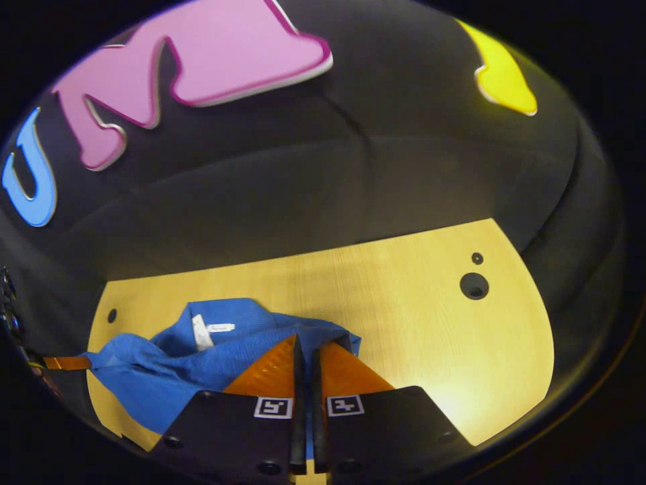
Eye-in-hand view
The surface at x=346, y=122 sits 200 millimetres from the camera.
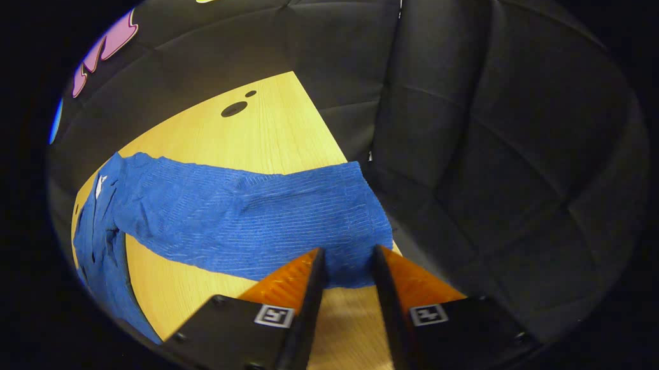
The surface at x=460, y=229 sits 507 millimetres from the camera.
